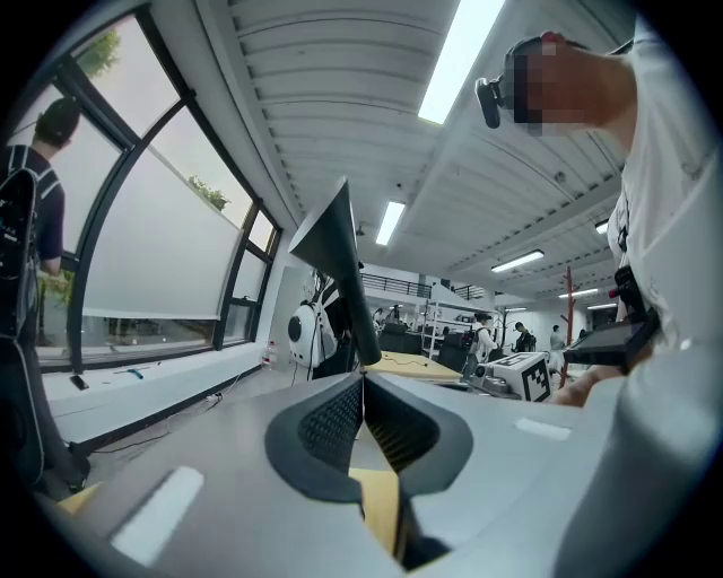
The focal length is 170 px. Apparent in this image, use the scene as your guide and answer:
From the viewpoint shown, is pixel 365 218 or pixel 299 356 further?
pixel 365 218

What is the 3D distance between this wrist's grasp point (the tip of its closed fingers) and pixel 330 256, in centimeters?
16.9

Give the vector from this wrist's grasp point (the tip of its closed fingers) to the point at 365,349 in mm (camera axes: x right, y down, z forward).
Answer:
(1, 51, 176)

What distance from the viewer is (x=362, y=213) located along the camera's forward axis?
2821mm

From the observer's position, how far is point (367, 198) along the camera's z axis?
7.849 ft

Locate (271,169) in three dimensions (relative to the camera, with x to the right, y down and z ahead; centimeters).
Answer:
(-110.4, -149.1, 173.7)

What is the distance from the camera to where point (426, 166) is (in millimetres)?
1627

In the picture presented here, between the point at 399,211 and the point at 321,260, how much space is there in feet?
6.891

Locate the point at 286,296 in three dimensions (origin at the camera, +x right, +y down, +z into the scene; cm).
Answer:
(-131.0, 13.0, 288.9)

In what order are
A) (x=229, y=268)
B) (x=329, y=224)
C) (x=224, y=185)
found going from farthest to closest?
(x=229, y=268) > (x=224, y=185) > (x=329, y=224)

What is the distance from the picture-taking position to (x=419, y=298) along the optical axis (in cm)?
512.4

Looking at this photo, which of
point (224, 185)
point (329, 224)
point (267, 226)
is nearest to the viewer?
point (329, 224)

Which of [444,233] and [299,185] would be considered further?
[444,233]

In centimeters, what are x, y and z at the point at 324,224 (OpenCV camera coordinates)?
(-4.5, -8.2, 20.6)

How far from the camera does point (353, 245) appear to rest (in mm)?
256

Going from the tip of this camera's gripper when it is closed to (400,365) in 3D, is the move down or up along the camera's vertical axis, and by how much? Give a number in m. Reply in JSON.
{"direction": "down", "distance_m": 0.749}

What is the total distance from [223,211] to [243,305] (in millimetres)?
1398

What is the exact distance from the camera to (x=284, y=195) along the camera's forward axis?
225.3 cm

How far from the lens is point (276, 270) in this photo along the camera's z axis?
296.1 cm

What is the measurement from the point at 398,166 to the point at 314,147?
3.256 feet

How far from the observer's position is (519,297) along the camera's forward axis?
3761 millimetres

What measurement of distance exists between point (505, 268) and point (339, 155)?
350.8 cm

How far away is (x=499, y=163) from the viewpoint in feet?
4.129

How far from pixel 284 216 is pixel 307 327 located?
2.428 metres

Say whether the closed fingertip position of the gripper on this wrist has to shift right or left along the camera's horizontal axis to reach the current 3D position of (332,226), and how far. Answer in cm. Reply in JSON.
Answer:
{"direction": "left", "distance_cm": 4.4}

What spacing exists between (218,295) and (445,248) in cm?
409.7
